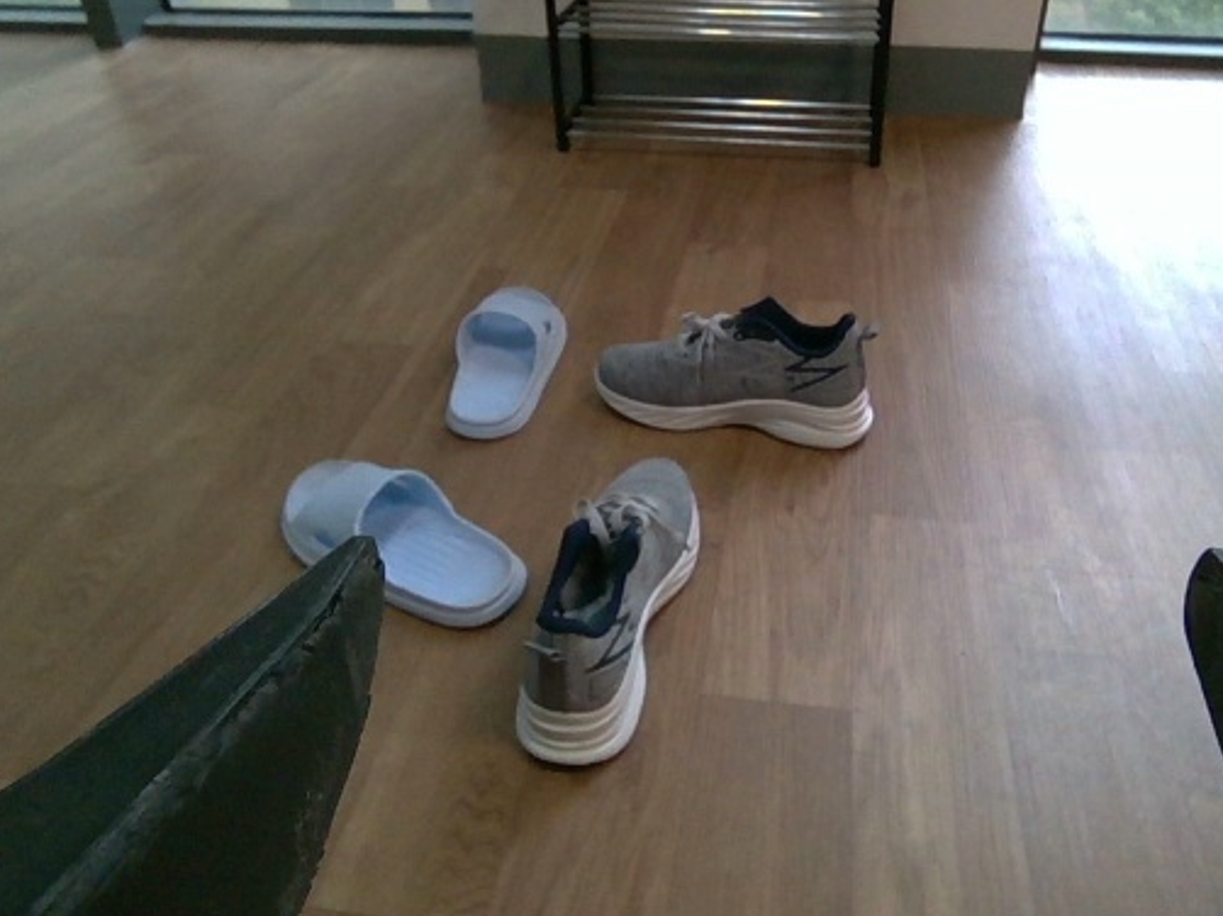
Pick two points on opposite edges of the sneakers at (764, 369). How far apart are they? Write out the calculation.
True span: about 24.8 cm
Endpoints: (607, 350), (866, 382)
Span in pixels = sqrt((866 - 607)^2 + (382 - 350)^2) = 261 px
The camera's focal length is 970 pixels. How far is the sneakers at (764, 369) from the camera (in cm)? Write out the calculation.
Depth = focal length * true span / span in pixels = 970 * 24.8 / 261 = 92.2 cm
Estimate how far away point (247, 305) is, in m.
1.119
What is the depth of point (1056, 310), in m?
1.118
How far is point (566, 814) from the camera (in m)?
0.607
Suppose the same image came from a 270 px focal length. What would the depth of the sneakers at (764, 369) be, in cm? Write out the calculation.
Depth = focal length * true span / span in pixels = 270 * 24.8 / 261 = 25.7 cm
